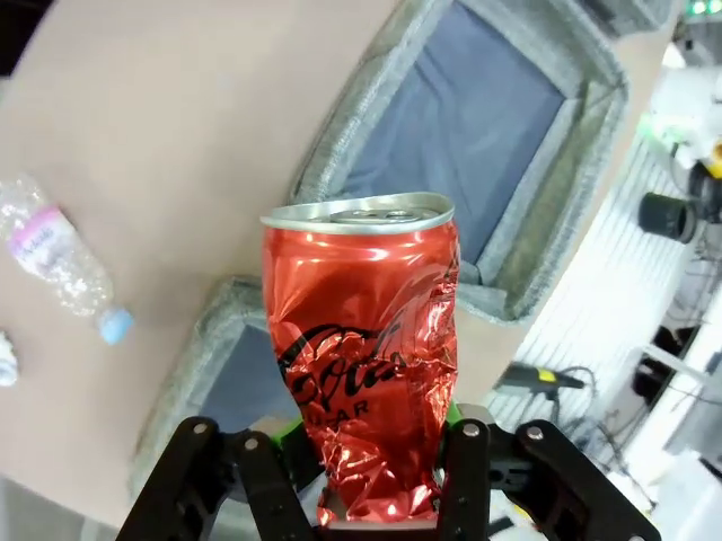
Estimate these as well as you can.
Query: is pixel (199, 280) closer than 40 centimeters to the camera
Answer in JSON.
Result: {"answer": true}
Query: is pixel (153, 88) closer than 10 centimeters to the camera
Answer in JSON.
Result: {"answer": false}
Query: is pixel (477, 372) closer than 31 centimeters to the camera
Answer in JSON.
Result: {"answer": false}
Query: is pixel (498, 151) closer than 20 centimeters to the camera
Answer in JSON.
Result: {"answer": false}
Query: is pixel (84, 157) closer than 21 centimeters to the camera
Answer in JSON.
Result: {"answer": false}
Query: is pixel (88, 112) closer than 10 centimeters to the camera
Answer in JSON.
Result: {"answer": false}
